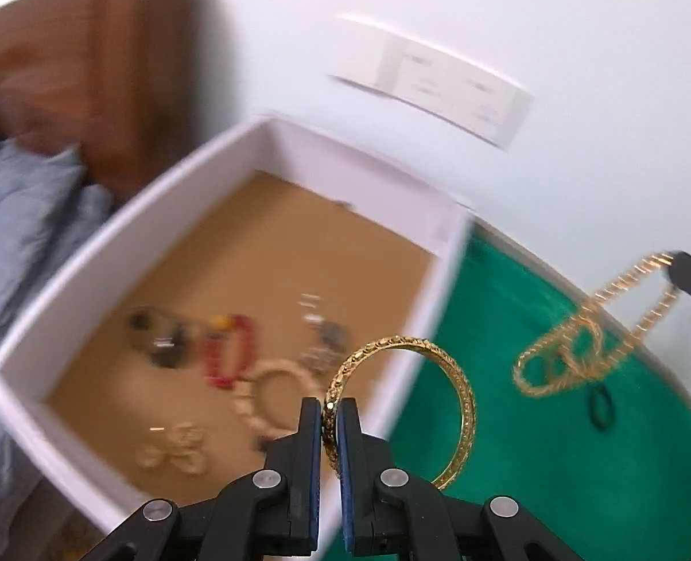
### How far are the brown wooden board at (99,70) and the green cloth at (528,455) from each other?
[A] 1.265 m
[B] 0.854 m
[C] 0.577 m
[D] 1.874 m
B

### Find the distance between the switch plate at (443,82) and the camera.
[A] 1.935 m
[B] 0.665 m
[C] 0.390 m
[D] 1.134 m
C

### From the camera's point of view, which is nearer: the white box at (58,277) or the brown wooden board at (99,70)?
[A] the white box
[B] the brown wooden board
A

